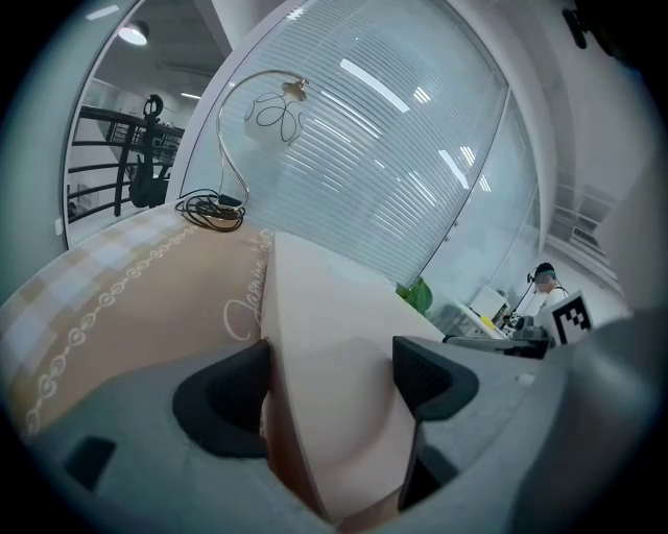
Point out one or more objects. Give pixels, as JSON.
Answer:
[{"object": "box", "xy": [312, 313]}]

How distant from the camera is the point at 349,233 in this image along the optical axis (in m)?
0.598

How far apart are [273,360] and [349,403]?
44 mm

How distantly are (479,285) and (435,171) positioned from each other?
46.18 inches

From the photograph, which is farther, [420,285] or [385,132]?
[385,132]

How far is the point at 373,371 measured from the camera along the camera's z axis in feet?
0.272

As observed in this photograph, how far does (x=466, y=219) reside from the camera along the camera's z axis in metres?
0.706

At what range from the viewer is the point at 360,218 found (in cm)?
58.3

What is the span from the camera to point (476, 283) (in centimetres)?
106.2

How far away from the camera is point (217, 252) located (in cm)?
24.3

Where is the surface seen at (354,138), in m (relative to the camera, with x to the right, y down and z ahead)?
(0.067, -0.423, 0.444)

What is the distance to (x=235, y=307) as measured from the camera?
17.6 centimetres

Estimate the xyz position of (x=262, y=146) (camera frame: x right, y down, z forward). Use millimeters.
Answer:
(-216, -354, 385)

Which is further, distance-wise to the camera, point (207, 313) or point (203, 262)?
point (203, 262)

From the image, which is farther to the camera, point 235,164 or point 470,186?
point 470,186

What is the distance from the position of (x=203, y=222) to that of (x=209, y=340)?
0.269m

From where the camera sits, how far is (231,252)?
0.872 feet

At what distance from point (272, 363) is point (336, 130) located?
23.51 inches
